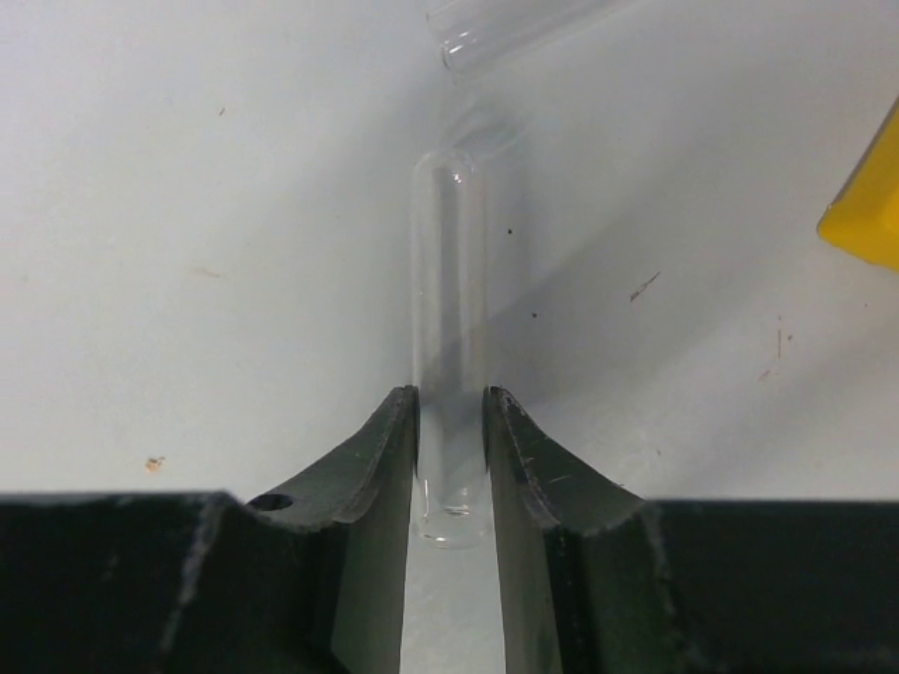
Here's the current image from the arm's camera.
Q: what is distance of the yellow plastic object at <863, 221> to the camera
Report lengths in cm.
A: 13.3 cm
